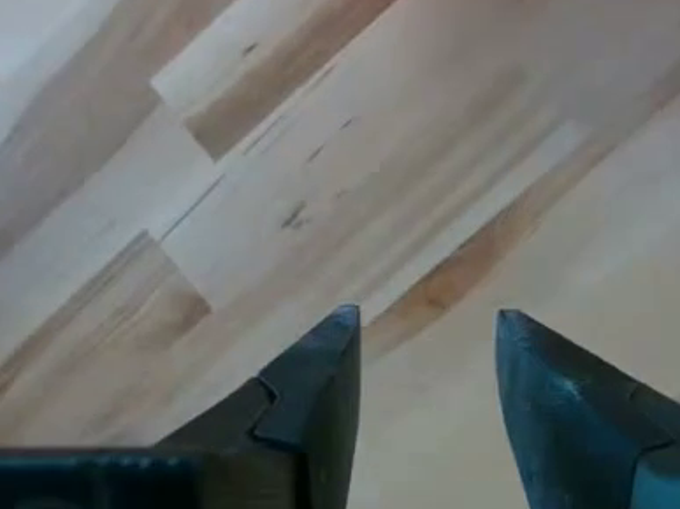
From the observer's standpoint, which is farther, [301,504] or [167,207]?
[167,207]

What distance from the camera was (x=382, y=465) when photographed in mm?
222

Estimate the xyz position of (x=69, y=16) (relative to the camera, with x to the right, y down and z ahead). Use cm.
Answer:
(-11.1, -9.9, 24.0)

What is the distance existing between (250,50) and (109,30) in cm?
6.1

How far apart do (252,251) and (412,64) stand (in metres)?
0.096

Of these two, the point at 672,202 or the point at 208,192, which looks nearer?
the point at 672,202

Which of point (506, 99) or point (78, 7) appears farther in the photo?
point (78, 7)

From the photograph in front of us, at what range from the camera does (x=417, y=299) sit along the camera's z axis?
218 millimetres

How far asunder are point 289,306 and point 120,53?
124 mm

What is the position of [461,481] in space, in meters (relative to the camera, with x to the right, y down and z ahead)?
(0.047, 0.087, 0.217)

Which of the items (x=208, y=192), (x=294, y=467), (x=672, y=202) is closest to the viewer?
(x=294, y=467)

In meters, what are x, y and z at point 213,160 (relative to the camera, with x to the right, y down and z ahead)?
(-0.050, -0.038, 0.231)

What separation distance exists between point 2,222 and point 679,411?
26.1cm

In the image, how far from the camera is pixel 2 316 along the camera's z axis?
0.821 ft

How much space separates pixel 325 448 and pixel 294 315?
0.154 metres

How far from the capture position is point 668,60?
7.79 inches

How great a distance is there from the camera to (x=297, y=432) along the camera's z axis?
6.3 centimetres

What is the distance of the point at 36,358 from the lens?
0.248 meters

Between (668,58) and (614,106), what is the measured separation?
26 mm

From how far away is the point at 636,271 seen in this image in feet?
0.664

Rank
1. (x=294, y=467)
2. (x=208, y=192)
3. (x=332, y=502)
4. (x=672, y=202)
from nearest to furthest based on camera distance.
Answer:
(x=294, y=467)
(x=332, y=502)
(x=672, y=202)
(x=208, y=192)

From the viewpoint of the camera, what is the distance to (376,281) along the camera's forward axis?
0.220m

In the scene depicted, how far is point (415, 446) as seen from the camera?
0.220 meters
